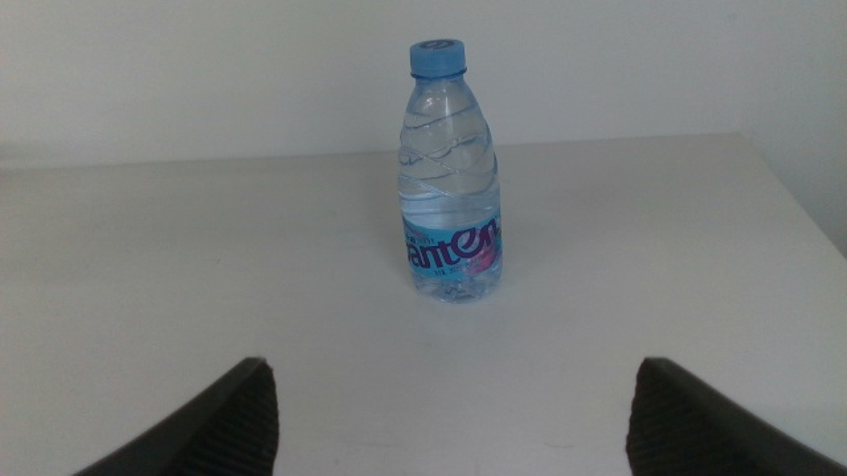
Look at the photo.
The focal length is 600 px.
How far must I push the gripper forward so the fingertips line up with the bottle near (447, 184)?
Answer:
Approximately 24.5 centimeters.
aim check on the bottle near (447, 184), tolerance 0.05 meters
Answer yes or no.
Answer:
Yes.
